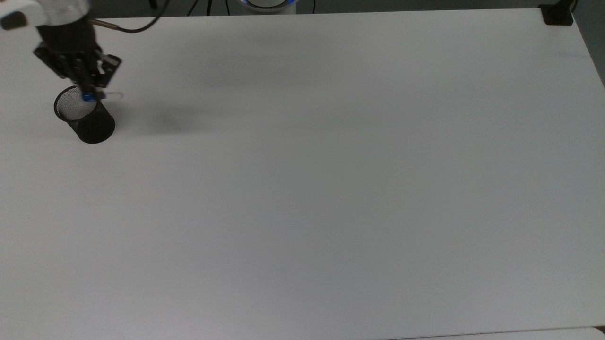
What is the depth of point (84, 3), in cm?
57.0
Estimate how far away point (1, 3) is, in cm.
52.4
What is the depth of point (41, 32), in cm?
57.9
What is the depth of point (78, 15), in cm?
56.7
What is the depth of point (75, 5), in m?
0.555
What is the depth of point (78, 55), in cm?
63.9
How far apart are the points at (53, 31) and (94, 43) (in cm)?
6.0
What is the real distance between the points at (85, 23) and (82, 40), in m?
0.023
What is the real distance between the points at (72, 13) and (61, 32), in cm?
3.6
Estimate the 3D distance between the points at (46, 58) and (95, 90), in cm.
8.3
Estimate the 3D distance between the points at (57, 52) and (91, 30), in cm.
5.7
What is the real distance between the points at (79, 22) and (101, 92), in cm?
15.3
